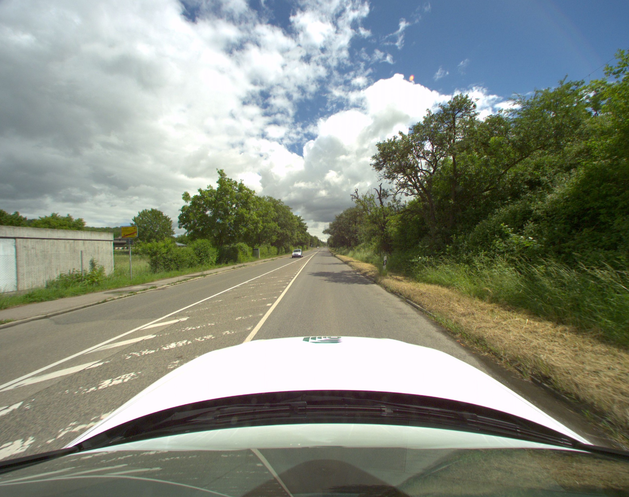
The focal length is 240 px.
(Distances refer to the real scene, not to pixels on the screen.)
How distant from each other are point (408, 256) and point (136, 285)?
49.0 feet

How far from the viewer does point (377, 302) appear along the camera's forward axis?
6.40 m

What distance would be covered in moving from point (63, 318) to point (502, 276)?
11503 mm

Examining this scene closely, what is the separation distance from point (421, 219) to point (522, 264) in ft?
25.9

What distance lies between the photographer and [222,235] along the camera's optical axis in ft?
83.3

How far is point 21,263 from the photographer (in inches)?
458

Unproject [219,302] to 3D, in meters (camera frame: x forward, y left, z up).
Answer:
(6.77, 2.84, -1.58)

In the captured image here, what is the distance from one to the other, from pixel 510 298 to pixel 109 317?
9.76 metres

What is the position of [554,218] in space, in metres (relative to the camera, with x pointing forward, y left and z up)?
(7.26, -7.28, 0.87)

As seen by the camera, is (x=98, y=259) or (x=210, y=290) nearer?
(x=210, y=290)

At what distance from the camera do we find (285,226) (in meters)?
58.2

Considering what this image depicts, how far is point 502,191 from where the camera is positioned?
37.7 feet

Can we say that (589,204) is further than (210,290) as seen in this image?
No

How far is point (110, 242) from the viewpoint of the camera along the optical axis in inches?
648

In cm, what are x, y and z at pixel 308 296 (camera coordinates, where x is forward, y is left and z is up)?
(749, 33, -155)

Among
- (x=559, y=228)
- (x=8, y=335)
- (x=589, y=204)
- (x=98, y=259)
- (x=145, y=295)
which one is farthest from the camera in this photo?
(x=98, y=259)

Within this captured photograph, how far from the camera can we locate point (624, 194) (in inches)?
209

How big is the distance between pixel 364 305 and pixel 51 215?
74.9 meters

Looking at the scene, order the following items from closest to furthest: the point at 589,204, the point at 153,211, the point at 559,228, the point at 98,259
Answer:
the point at 589,204
the point at 559,228
the point at 98,259
the point at 153,211

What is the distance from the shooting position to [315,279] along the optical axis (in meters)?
11.4

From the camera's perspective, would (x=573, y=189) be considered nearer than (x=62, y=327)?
No

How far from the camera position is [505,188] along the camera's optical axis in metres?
12.0

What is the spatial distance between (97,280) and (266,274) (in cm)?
795
